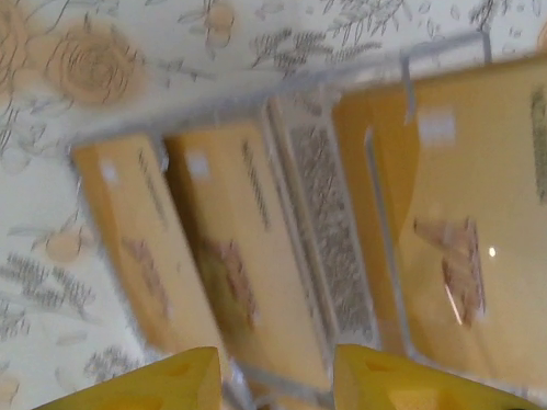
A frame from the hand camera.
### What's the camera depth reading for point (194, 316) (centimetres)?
~14.0 cm

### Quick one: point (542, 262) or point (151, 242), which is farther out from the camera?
Point (151, 242)

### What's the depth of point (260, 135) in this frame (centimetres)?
~10.8 cm

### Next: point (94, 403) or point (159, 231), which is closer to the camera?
Point (94, 403)

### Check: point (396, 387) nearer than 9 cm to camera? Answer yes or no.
Yes

